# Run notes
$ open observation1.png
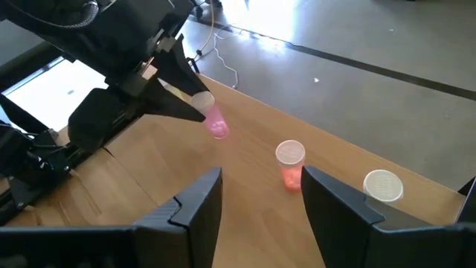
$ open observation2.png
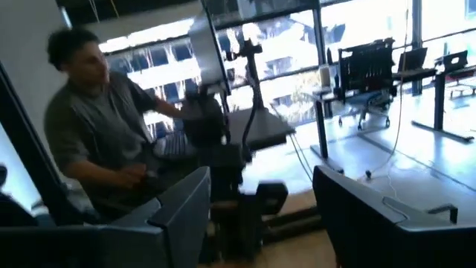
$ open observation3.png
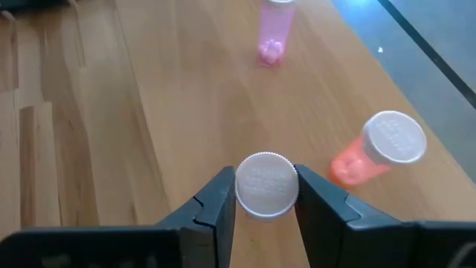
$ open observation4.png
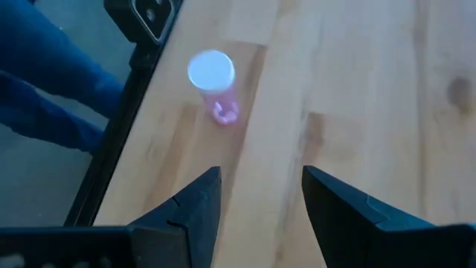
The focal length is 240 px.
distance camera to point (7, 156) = 1.08 metres.
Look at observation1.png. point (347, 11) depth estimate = 2.24 metres.
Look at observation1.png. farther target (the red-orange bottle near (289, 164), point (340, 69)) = Point (340, 69).
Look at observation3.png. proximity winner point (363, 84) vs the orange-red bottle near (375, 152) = The orange-red bottle near (375, 152).
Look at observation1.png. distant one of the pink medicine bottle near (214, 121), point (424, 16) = Point (424, 16).
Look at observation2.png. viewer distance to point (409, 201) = 1.84 metres.
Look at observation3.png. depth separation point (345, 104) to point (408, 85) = 1.21 metres.
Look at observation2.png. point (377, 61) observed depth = 2.13 metres.
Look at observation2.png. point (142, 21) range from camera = 3.16 metres.
